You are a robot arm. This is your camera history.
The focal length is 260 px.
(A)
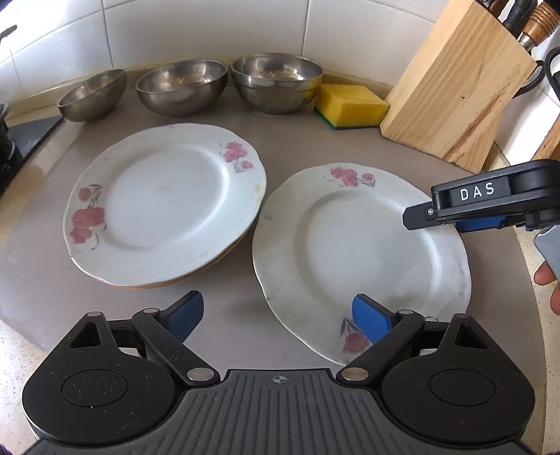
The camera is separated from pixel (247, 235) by 0.191 m.
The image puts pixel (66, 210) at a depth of 0.163 m.
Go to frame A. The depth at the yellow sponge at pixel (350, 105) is 0.263 m.
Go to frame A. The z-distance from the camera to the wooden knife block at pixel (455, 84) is 0.201 m.
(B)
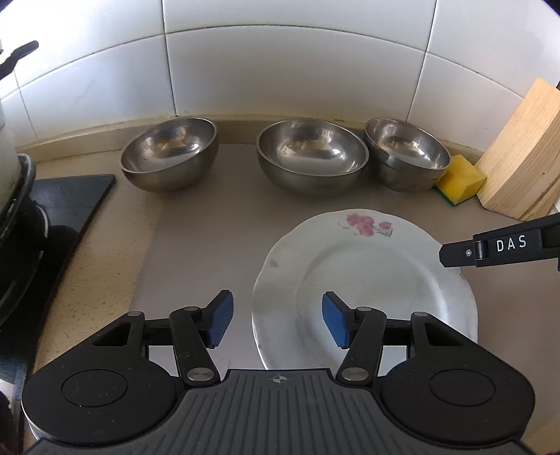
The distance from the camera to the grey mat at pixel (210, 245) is 0.232 m.
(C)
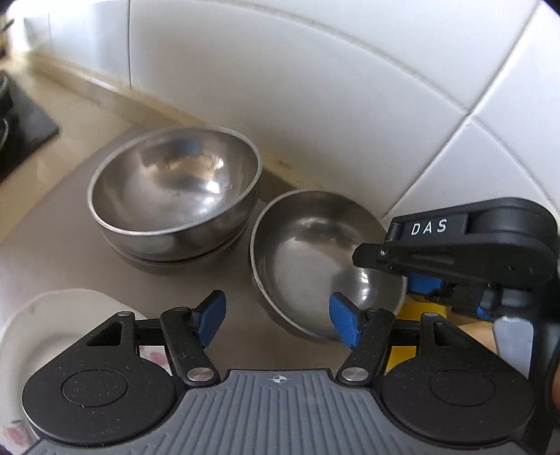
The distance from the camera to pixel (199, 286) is 0.168 m.
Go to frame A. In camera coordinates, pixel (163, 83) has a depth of 0.273 m.
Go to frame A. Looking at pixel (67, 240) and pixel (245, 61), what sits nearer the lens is pixel (67, 240).
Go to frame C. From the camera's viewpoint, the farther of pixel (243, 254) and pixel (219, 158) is pixel (243, 254).
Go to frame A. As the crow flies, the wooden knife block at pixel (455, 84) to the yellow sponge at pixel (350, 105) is 0.131 m.
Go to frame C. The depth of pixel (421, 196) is 0.156 m.
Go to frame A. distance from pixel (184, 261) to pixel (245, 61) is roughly 0.270 m
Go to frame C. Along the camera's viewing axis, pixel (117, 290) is 0.149 m out.
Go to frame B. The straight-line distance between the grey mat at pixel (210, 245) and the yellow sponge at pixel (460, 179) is 0.302 m.
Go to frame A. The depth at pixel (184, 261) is 0.157 m.
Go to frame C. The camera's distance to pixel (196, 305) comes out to 0.161 m.
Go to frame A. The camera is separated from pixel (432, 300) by 0.161 m.
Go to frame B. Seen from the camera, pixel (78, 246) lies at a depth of 0.224 m.
